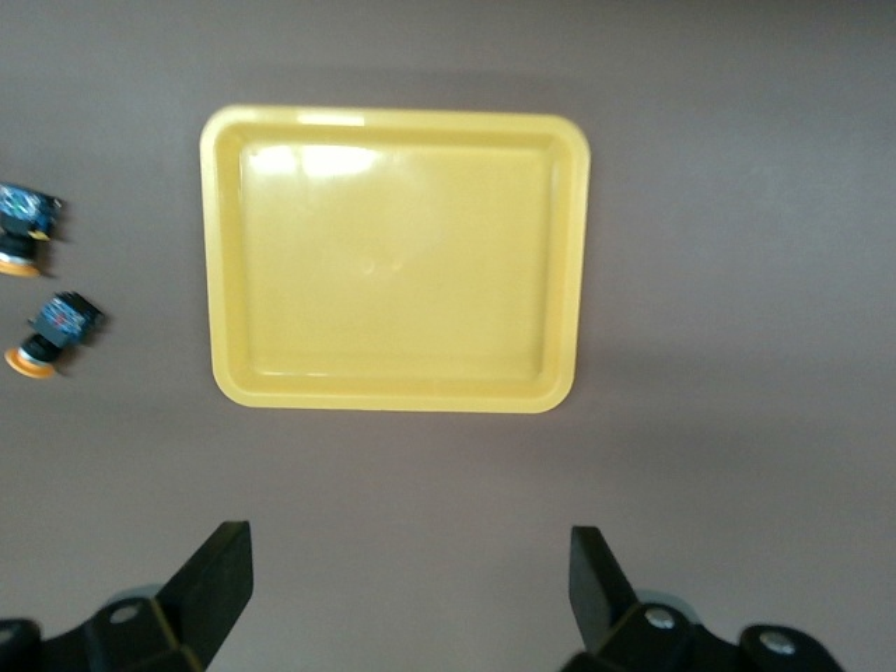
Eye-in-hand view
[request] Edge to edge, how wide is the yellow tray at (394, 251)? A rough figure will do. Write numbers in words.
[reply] thirty-three centimetres
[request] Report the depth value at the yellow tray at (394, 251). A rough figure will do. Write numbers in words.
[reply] fifty centimetres
